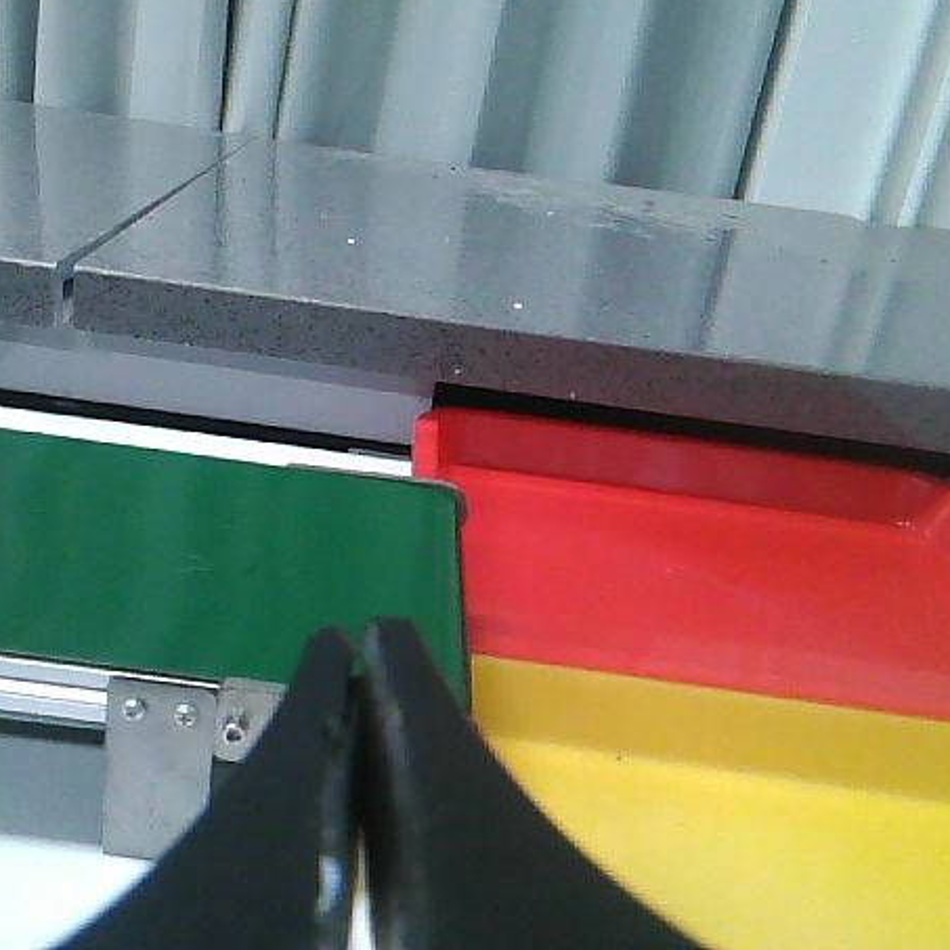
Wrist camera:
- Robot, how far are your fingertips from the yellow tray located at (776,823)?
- 32.1 cm.
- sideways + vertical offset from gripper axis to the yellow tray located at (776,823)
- 14.7 cm to the right, 19.8 cm down.
